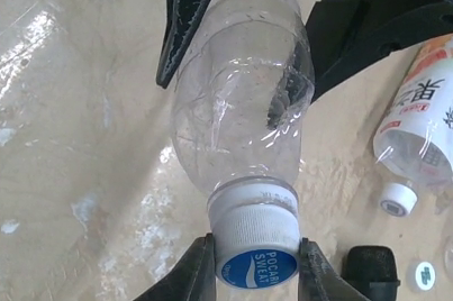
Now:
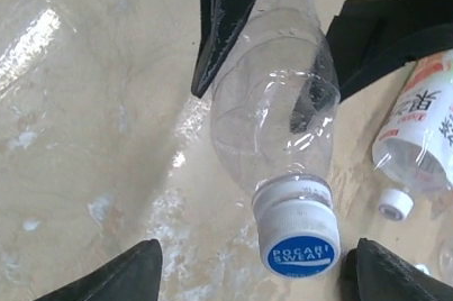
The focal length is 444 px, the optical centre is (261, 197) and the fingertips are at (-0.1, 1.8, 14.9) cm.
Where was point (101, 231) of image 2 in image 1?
[86, 233]
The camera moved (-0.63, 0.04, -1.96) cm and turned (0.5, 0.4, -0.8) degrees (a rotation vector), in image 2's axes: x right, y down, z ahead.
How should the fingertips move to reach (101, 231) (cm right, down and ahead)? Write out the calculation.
Match in image 1: (86, 233)
Lens distortion: small
Corrected for the turn = (86, 233) rotated by (-0.5, -0.4, 0.8) degrees = (82, 235)
Disparity in x = 82 - 101 = -19 px
Pixels from centre = 82 - 261 = -179 px
Depth = (focal length * move right - pixels from centre * move ahead) / disparity = (444 * (-0.63) - (-179) * (-1.96)) / (-19) = (-279.72 - 350.84) / (-19) = -630.56 / (-19) = 33.2 cm
Right of the camera = (x - centre x) * depth / focal length = (101 - 261) * 33.2 / 444 = -12.0 cm
Down from the camera = (y - centre y) * depth / focal length = (231 - 197) * 33.2 / 444 = 2.5 cm
From the fingertips = (right, down, depth) - fingertips = (-12.0, 2.5, 33.2) - (-0.1, 1.8, 14.9) = (-11.9, 0.7, 18.3) cm
If I closed now, would that point be between the fingertips? no
